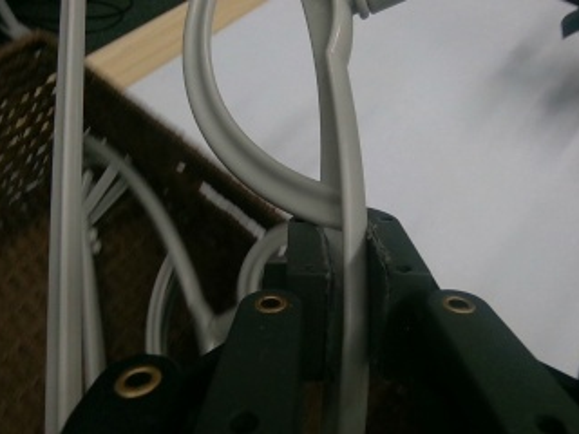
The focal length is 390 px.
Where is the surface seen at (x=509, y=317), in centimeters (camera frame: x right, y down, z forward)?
(18.1, 8.3, 31.4)

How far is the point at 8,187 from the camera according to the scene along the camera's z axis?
32.2 cm

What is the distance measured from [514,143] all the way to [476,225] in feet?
0.39

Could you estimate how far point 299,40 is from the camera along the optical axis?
1.567 ft

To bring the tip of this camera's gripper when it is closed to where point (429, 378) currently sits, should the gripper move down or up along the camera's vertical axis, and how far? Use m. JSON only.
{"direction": "down", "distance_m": 0.020}

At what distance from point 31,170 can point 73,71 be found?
250 millimetres

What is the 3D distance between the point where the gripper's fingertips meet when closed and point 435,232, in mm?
267

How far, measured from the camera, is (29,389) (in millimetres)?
272

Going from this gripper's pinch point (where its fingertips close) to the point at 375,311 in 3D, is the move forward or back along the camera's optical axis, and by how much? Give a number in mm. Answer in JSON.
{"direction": "back", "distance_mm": 32}

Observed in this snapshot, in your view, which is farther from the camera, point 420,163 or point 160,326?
point 420,163

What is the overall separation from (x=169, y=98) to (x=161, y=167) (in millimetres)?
165

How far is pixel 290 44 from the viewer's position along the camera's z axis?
47.4 cm

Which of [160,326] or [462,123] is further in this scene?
[462,123]

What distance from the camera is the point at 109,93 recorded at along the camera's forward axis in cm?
26.4

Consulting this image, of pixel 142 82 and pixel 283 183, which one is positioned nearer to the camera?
pixel 283 183

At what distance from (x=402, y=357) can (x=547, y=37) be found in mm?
591

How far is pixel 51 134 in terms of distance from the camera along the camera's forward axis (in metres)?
0.33

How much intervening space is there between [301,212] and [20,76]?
286mm

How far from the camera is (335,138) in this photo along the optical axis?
0.323 feet

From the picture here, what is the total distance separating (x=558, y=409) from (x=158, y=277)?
0.937 ft

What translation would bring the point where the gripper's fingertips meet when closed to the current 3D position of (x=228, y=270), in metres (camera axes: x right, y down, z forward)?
(-0.062, 0.035, 0.203)

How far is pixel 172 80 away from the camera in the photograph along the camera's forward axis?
1.417ft

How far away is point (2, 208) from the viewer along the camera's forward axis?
329 mm

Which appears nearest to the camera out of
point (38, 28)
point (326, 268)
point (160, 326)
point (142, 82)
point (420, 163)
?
point (326, 268)

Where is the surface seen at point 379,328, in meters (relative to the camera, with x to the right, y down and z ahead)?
(0.018, 0.022, 0.077)

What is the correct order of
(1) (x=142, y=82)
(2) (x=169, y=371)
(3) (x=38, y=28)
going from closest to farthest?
(2) (x=169, y=371) → (1) (x=142, y=82) → (3) (x=38, y=28)

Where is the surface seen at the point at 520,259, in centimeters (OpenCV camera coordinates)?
(20.6, 3.8, 34.1)
